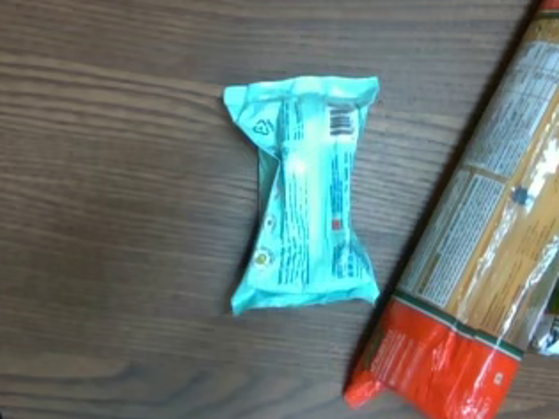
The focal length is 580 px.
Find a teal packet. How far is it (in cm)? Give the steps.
Position in the image: (302, 114)
Edges: (301, 77), (309, 304)
Apparent size = sqrt((309 - 301)^2 + (304 - 77)^2) = 227 px
Real size ≈ 12.4 cm
Depth = focal length * real size / apparent size = 580 * 12.4 / 227 = 31.7 cm
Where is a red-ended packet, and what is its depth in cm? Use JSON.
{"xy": [448, 345], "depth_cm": 29.7}
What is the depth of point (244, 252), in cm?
33.2
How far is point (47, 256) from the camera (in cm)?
32.0
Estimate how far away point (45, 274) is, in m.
0.32
